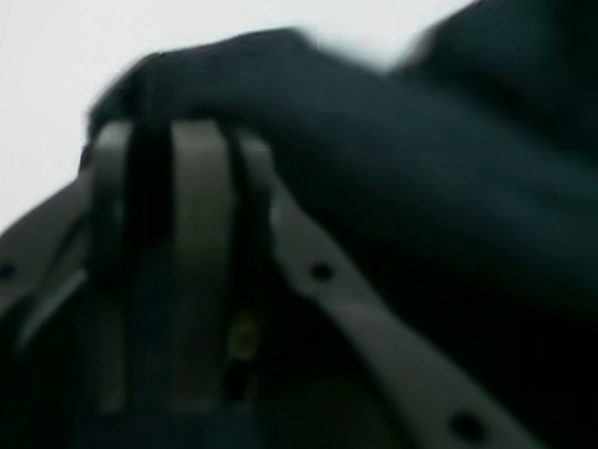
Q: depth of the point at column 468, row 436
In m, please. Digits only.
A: 0.067
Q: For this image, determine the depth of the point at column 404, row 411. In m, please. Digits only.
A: 0.066
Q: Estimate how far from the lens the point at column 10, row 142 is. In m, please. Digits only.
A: 0.331
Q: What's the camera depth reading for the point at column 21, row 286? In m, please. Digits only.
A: 0.079
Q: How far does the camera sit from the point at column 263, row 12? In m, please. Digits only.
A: 0.365
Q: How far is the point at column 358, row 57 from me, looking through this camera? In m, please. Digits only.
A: 0.340
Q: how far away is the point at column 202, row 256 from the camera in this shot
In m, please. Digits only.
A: 0.096
